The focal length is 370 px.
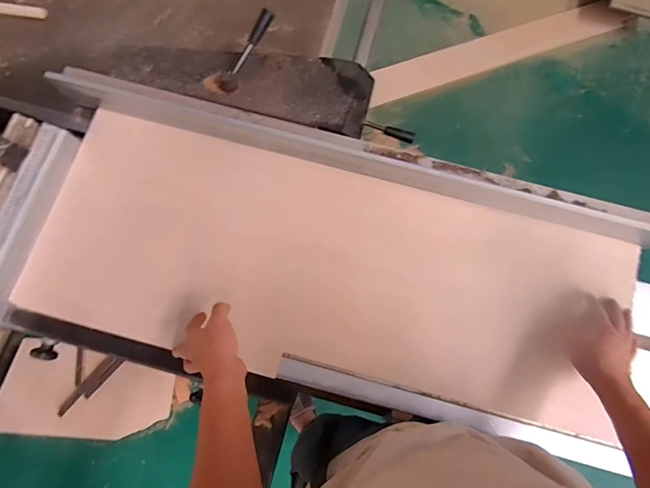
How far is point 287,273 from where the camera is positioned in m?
0.690

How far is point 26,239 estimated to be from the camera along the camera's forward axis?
633 mm

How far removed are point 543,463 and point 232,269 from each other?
0.536 meters

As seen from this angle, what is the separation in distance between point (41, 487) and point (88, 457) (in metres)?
0.154

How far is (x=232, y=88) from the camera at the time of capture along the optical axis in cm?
69.2

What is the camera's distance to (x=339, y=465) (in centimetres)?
51.6

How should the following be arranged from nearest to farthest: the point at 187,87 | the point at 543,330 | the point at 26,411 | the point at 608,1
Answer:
the point at 543,330 < the point at 187,87 < the point at 26,411 < the point at 608,1

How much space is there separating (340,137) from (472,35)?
5.055 ft

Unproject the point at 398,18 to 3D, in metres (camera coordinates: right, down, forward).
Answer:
(0.380, -1.161, 1.887)

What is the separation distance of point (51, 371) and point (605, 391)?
157.0cm

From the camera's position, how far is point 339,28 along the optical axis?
2.601ft

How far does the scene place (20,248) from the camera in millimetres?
628

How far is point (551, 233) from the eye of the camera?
657 mm

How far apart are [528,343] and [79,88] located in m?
0.930

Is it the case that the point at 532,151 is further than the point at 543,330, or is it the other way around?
the point at 532,151

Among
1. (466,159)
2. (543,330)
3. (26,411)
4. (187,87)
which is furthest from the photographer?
(466,159)

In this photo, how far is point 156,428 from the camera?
132.5cm

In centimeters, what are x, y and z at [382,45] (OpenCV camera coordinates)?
(31.2, -107.3, 198.1)

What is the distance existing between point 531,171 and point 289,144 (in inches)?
61.33

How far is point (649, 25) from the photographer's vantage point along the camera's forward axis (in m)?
1.680

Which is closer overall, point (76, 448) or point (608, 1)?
point (76, 448)

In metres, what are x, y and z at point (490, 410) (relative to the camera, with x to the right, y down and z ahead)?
(0.280, 0.281, 0.614)

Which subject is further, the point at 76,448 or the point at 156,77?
the point at 76,448
